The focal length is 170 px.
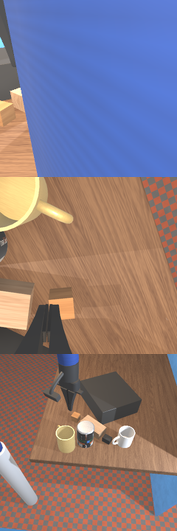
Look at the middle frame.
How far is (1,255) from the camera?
204 millimetres

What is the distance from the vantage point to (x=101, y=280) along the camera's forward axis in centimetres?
27.2

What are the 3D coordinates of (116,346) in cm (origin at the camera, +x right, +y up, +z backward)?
(4.9, -14.7, -32.0)

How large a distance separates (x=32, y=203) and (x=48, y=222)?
102 millimetres

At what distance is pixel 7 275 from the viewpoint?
245 mm

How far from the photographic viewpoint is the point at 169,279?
0.952 ft

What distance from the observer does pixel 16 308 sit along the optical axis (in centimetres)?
22.2

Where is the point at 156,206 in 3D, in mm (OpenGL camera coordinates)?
(347, 305, -951)

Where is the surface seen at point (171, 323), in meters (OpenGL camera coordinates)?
(0.142, -0.100, -0.320)

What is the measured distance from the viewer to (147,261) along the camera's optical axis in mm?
274

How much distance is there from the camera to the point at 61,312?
0.789ft

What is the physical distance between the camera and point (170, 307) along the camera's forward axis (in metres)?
0.308

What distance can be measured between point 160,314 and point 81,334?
0.139 m

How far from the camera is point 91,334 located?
303 millimetres
